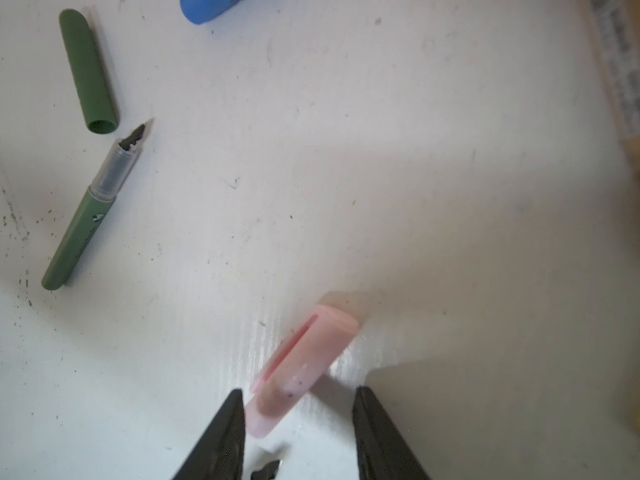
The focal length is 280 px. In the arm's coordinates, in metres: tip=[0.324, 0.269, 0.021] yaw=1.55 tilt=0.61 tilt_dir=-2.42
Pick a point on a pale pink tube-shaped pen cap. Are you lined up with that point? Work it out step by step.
Pale pink tube-shaped pen cap: pixel (306, 361)
Spot straight below the gripper: (301, 400)
Error right in the picture ~ 0.003 m
Error up in the picture ~ 0.014 m
Picture right, in the arm's axes = (cos(yaw), sin(yaw)) = (cos(1.55), sin(1.55)) = (0.021, 1.000)
Picture up, in the arm's axes = (-sin(yaw), cos(yaw)) = (-1.000, 0.021)
Move = error right * picture right + error up * picture up = 0.003 * (0.021, 1.000) + 0.014 * (-1.000, 0.021) = (-0.014, 0.003) m
New position = tip + move = (0.324, 0.269) + (-0.014, 0.003) = (0.310, 0.272) m
Distance to move = sqrt((-0.014)**2 + 0.003**2) = 0.014 m
Lined up (within 0.02 m)? 0.014 < 0.02, so yes
